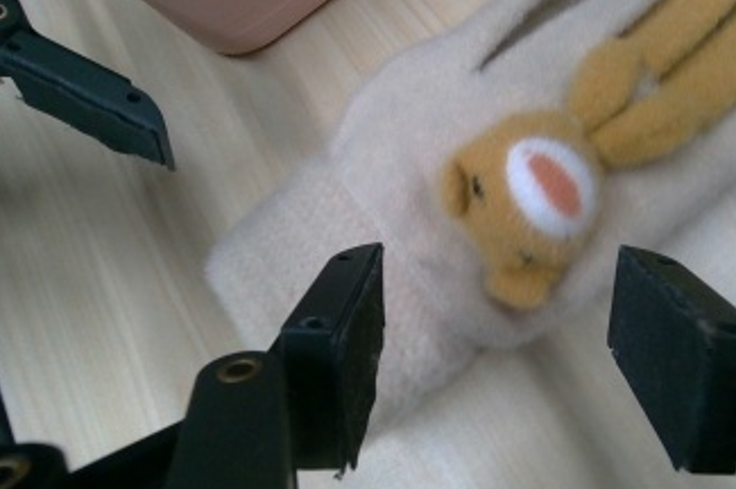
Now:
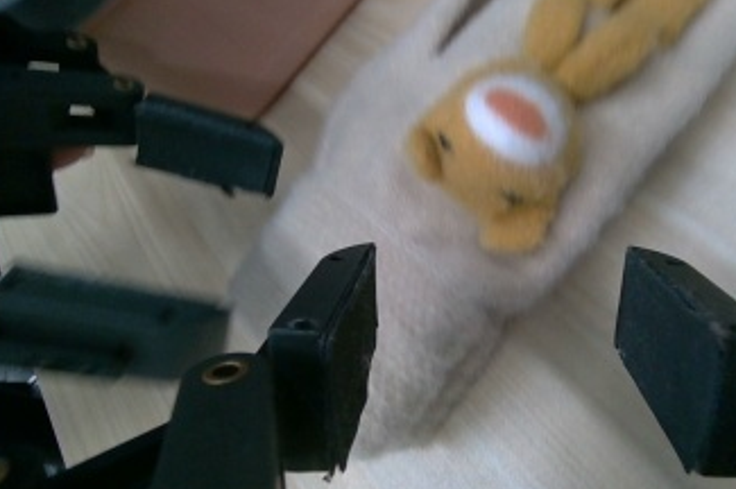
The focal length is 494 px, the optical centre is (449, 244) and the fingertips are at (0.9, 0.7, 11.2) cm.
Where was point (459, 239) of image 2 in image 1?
[463, 272]
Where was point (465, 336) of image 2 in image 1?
[451, 367]
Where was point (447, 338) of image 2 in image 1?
[433, 366]
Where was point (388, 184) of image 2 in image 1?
[406, 199]
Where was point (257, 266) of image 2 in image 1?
[247, 243]
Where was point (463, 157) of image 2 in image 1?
[493, 209]
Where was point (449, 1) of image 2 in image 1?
[504, 13]
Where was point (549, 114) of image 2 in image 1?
[583, 191]
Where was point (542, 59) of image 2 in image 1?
[585, 121]
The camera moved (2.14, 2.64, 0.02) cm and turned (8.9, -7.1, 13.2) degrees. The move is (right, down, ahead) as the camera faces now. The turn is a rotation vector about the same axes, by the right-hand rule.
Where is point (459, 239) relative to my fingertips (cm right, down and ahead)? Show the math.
Match in image 1: (463, 272)
Lens distortion: small
Corrected for the turn = (463, 272) rotated by (-8.9, 7.1, -13.2) degrees = (541, 339)
Shift in y = 339 - 239 = 100 px
Pixels from centre = 339 - 244 = 95 px
Depth = (focal length · move down - pixels from centre · move ahead) / shift = (494 · 2.64 - 95 · 0.02) / 100 = (1304.16 - 1.9) / 100 = 1302.26 / 100 = 13.0 cm
Right of the camera = (x - centre x) · depth / focal length = (459 - 449) · 13.0 / 494 = 0.3 cm
Down from the camera = (y - centre y) · depth / focal length = (239 - 244) · 13.0 / 494 = -0.1 cm
From the fingertips = (right, down, depth) - fingertips = (0.3, -0.1, 13.0) - (0.9, 0.7, 11.2) = (-0.6, -0.8, 1.8) cm
Between the fingers? no
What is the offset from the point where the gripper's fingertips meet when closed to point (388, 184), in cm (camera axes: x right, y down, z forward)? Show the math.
Match in image 1: (406, 199)
Lens distortion: small
Corrected for the turn = (406, 199) rotated by (-8.9, 7.1, -13.2) degrees = (467, 279)
Shift in y = 279 - 184 = 95 px
Pixels from centre = 279 - 244 = 35 px
Depth = (focal length · move down - pixels from centre · move ahead) / shift = (494 · 2.64 - 35 · 0.02) / 95 = (1304.16 - 0.7) / 95 = 1303.46 / 95 = 13.7 cm
Right of the camera = (x - centre x) · depth / focal length = (388 - 449) · 13.7 / 494 = -1.7 cm
Down from the camera = (y - centre y) · depth / focal length = (184 - 244) · 13.7 / 494 = -1.7 cm
From the fingertips = (right, down, depth) - fingertips = (-1.7, -1.7, 13.7) - (0.9, 0.7, 11.2) = (-2.6, -2.4, 2.5) cm
Between the fingers? no
